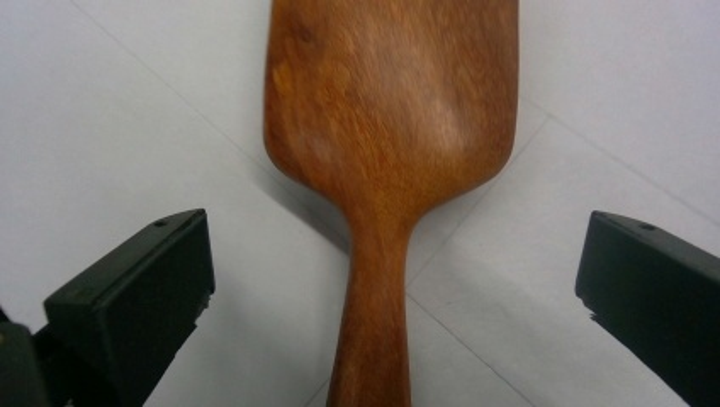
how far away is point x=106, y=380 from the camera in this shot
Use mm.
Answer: about 57 mm
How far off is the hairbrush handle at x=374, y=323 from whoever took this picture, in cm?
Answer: about 9.2 cm
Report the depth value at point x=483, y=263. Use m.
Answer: about 0.137 m
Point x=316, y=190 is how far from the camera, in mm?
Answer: about 114 mm
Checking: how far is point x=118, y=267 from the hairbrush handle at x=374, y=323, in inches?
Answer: about 2.2 in
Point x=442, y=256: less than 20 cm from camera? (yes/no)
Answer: yes
